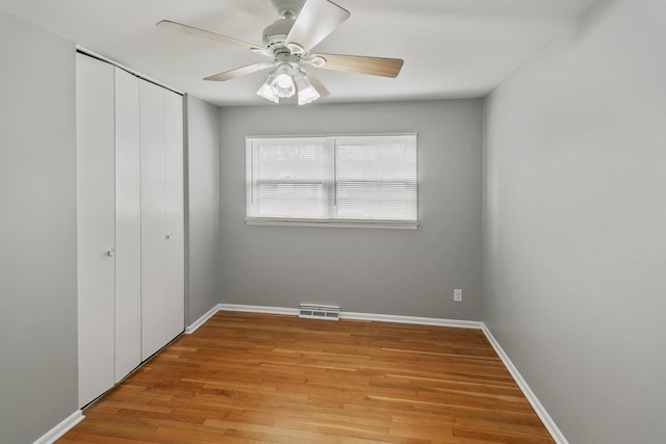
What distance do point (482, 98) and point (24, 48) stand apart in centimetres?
358

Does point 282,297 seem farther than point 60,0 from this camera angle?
Yes

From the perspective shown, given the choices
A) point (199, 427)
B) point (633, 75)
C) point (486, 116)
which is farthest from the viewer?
point (486, 116)

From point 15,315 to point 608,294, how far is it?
2938mm

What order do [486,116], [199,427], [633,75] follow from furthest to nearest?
1. [486,116]
2. [199,427]
3. [633,75]

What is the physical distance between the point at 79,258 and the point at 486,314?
3.50 metres

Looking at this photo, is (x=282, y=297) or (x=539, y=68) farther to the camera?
(x=282, y=297)

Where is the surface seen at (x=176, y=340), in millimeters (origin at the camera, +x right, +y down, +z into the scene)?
(-1494, 1132, 3346)

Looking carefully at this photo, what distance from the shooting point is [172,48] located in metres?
2.26

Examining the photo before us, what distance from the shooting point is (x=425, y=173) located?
368 cm

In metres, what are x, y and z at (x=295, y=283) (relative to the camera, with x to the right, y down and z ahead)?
(-0.43, 0.70, 4.01)

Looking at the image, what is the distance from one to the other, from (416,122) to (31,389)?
3.64 meters

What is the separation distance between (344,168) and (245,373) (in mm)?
2232

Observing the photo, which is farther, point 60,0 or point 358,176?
point 358,176

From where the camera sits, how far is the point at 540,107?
7.41ft

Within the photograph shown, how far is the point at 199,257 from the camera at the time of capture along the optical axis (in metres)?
3.70

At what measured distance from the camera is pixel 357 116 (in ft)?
12.4

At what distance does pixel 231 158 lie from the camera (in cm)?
404

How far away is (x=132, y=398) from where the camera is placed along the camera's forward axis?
2.44 m

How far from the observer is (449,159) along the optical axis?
3635 mm

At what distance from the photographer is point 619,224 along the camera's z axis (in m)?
1.52

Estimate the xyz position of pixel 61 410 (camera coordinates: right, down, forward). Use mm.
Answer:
(-1633, 1135, 2113)

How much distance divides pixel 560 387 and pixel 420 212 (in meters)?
2.03
